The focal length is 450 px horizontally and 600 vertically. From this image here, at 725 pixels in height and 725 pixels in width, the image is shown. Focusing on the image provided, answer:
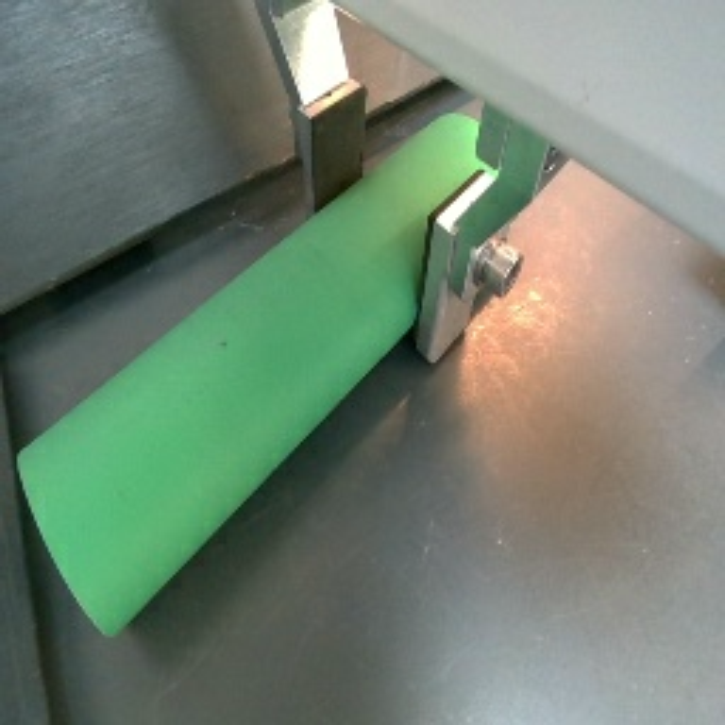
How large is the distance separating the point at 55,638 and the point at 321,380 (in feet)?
0.26

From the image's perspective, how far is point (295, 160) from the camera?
0.594 ft

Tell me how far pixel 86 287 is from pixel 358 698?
0.14m

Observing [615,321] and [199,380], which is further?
[615,321]

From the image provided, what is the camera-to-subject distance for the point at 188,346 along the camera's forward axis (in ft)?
0.38

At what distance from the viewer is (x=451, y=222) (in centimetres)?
11.5

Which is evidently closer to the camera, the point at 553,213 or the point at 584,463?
the point at 584,463

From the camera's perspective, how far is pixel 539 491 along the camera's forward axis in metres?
0.12

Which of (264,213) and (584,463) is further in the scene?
(264,213)

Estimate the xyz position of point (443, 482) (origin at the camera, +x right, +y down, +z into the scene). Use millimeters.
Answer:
(24, 24, 121)

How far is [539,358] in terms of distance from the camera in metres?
0.14

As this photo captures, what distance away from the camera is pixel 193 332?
0.12m

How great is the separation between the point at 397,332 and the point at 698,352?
3.76 inches

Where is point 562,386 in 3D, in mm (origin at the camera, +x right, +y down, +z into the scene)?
(64, 5, 135)

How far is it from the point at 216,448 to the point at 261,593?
29 mm

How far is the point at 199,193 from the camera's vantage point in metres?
0.17

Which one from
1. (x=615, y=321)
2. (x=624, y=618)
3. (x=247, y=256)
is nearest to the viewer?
(x=624, y=618)

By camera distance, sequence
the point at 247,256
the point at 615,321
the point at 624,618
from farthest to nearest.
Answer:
the point at 247,256
the point at 615,321
the point at 624,618

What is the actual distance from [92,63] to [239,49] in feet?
0.17

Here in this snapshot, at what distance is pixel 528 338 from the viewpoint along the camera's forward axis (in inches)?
5.67

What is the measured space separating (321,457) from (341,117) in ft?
0.27

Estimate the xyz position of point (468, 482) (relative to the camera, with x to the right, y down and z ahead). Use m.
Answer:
(0.031, 0.024, 0.121)

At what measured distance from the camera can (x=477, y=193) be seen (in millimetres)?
118
